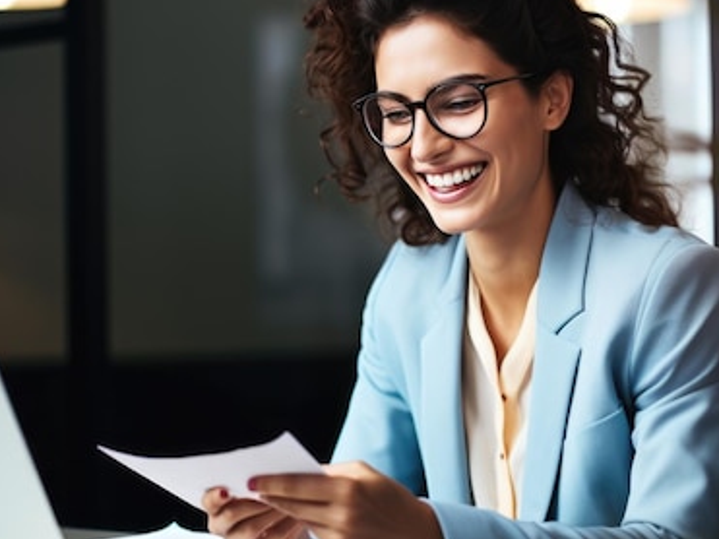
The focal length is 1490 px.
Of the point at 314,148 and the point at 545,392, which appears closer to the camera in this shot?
the point at 545,392

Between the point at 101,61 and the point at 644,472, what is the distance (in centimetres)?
280

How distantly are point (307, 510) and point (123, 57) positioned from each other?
5.20m

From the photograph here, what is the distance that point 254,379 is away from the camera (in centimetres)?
571

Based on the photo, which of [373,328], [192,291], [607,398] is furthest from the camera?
[192,291]

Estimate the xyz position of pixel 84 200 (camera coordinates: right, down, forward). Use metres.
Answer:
(-0.73, -0.18, 4.00)

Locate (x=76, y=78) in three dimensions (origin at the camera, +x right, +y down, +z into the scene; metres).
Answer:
(-0.75, -0.50, 3.97)

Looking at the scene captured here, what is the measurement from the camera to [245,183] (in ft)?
21.2

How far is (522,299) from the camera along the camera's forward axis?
1779mm

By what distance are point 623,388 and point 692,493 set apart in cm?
20

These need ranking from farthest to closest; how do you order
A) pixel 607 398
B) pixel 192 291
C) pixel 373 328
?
pixel 192 291 → pixel 373 328 → pixel 607 398

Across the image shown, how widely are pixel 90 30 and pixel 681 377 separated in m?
2.76

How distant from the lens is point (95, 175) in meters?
4.00

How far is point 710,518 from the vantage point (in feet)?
4.64

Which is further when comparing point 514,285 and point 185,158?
point 185,158

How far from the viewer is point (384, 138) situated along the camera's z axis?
1747 millimetres

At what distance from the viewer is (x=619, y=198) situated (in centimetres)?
185

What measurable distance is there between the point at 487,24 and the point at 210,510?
2.23ft

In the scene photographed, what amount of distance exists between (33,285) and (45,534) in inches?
188

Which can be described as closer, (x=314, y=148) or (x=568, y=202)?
(x=568, y=202)

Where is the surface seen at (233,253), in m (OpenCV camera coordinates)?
(-0.54, -0.07, 6.45)

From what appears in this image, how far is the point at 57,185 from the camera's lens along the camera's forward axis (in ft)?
18.5

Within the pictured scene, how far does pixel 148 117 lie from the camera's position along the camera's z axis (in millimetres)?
6193
